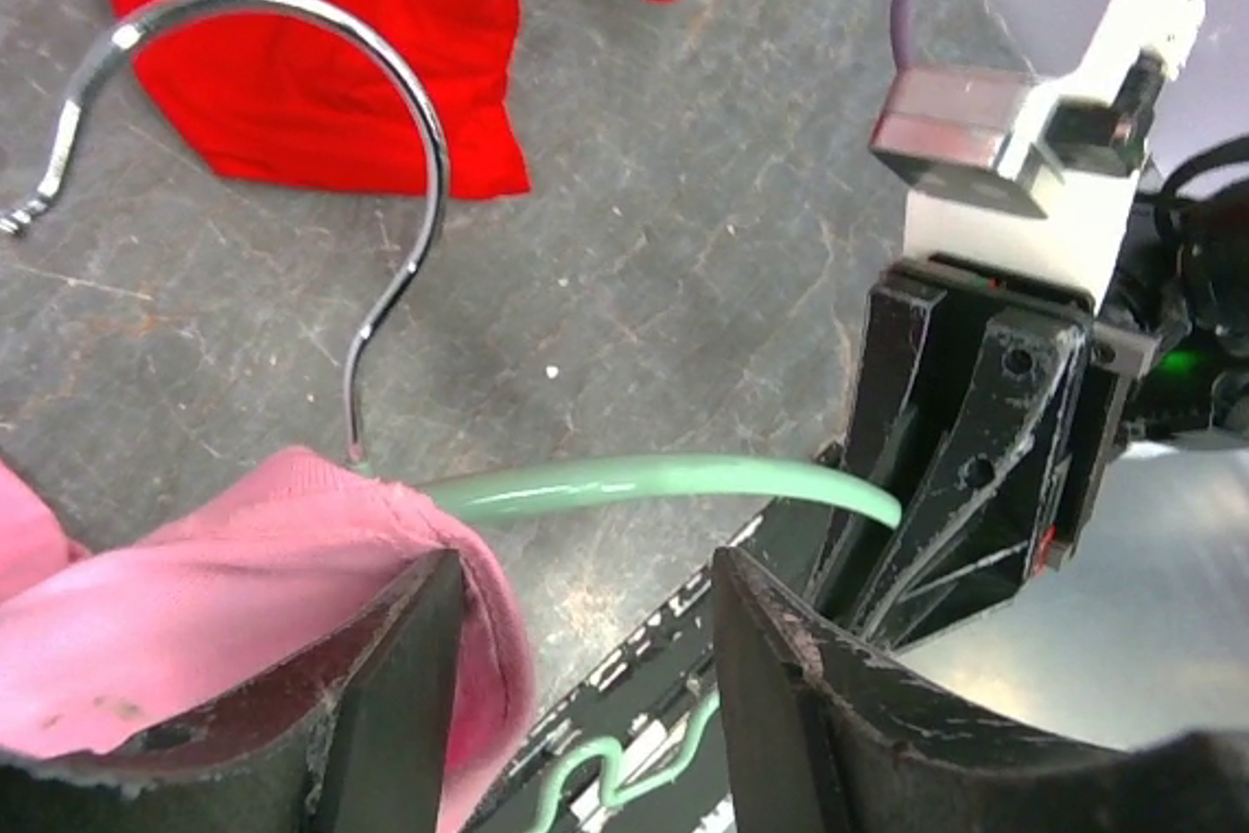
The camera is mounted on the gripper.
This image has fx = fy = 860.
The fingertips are 13.1 in off the table.
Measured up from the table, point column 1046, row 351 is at 12.3 in.
